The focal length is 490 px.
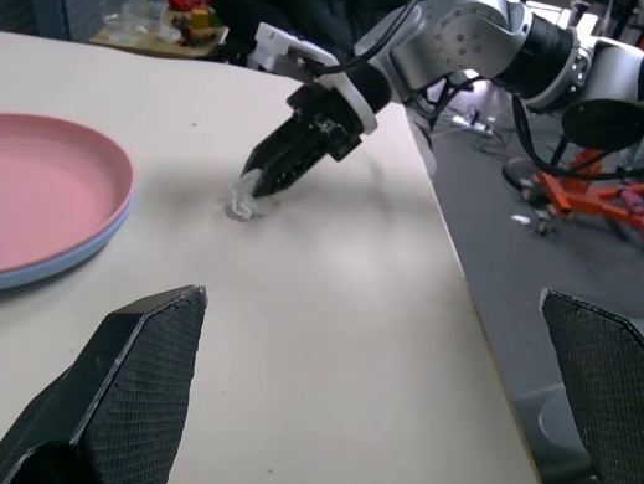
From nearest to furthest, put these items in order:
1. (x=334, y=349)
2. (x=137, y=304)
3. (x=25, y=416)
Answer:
(x=25, y=416) → (x=137, y=304) → (x=334, y=349)

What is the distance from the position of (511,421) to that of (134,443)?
27.9cm

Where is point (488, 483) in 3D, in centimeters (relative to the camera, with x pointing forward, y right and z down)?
(25.6, 9.0, 13.1)

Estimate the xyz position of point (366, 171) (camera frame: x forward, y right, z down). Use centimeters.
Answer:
(51.3, 4.8, -7.3)

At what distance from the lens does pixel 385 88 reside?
0.40 metres

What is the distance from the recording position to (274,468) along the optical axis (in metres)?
0.24

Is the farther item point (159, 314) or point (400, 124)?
point (400, 124)

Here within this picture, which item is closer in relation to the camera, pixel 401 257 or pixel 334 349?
pixel 334 349

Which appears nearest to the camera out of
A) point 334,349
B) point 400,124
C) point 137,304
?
point 137,304

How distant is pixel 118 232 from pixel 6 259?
75 mm

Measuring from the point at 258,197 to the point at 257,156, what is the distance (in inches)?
1.37

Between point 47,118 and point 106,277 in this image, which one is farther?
point 47,118

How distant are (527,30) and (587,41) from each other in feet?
0.18

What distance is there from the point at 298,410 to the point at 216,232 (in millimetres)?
169

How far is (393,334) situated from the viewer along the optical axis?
33.5cm

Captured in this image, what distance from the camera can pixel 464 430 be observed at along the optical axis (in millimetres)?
281

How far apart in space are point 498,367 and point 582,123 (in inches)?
8.39

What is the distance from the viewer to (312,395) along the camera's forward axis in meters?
0.28

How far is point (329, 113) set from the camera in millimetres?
390

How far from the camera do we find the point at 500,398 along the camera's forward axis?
12.06 inches

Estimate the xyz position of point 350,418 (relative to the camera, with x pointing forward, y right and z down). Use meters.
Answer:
(0.273, 0.017, 0.100)

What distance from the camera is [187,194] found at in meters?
0.42

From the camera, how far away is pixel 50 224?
1.137 ft
